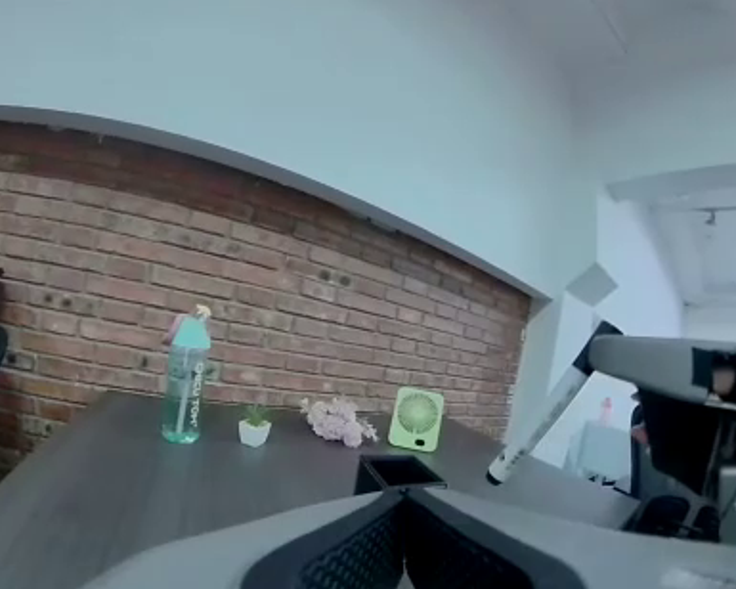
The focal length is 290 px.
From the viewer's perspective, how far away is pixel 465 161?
108.0 cm

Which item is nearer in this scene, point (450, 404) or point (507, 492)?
point (507, 492)

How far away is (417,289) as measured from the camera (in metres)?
1.118

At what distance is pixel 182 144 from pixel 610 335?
96.2cm

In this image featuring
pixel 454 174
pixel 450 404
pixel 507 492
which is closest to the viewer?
pixel 507 492

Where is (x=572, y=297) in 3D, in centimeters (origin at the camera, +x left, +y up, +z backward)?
(-107.7, 2.0, -131.5)

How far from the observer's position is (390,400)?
1.039 m

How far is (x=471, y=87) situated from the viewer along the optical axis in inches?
44.36

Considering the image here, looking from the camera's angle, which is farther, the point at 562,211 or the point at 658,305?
the point at 658,305

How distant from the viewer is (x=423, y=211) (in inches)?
38.49

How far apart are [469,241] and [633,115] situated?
1.509m

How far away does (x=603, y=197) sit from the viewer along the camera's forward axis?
125.7 centimetres

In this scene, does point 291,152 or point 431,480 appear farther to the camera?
point 291,152

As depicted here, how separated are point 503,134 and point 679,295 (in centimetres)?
526.0

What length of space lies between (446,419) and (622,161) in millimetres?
1732

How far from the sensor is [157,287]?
74.5 cm

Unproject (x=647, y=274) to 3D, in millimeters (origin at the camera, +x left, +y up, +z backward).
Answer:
(-2932, 353, -2284)

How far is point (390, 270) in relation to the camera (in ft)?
3.502

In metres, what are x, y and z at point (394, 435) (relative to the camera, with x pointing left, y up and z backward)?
(-0.066, -0.380, -0.718)

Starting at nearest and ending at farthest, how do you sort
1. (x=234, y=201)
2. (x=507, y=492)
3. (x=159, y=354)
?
(x=507, y=492), (x=159, y=354), (x=234, y=201)

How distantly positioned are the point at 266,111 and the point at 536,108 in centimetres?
143.6

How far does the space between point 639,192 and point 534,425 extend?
1.914 metres

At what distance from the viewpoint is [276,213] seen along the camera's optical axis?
0.901 meters
